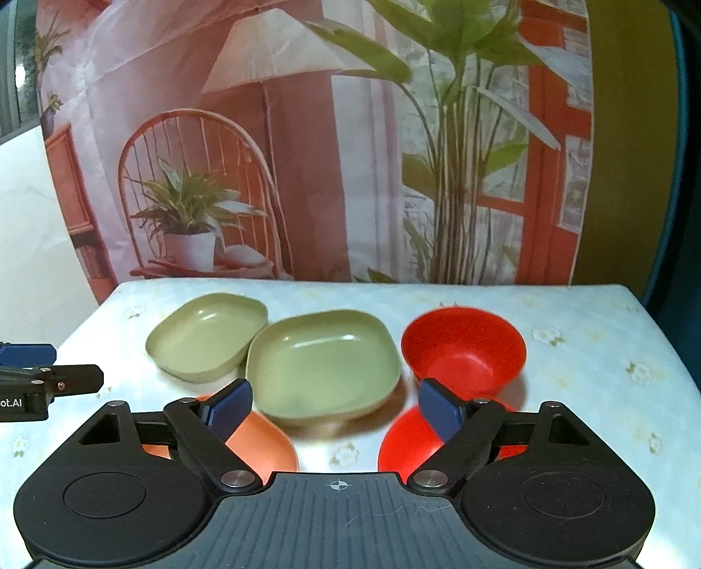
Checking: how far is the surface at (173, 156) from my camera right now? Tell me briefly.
The surface at (173, 156) has a depth from the camera of 52.2 cm.
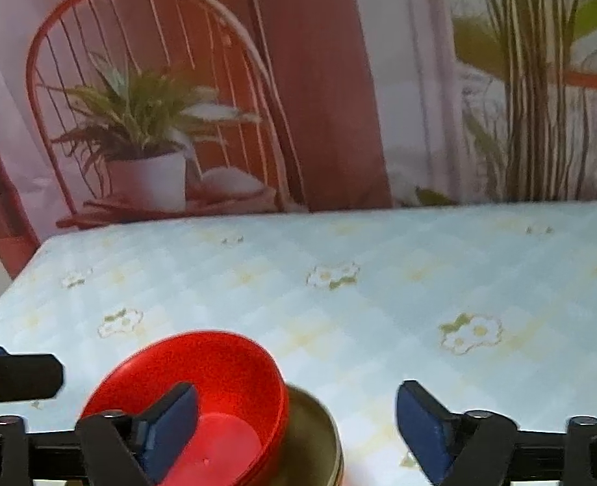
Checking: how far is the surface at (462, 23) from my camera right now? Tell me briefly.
The surface at (462, 23) has a depth from the camera of 43.6 cm.
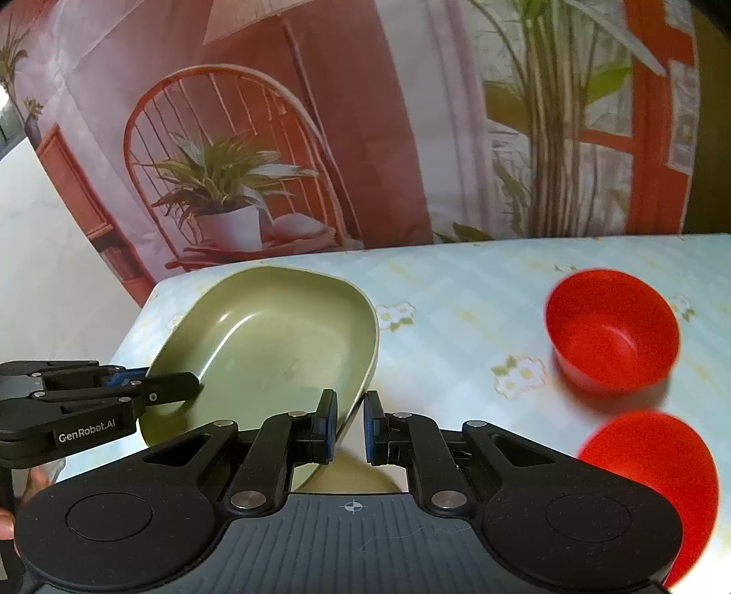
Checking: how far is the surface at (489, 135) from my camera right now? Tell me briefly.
The surface at (489, 135) has a depth from the camera of 33.8 cm.
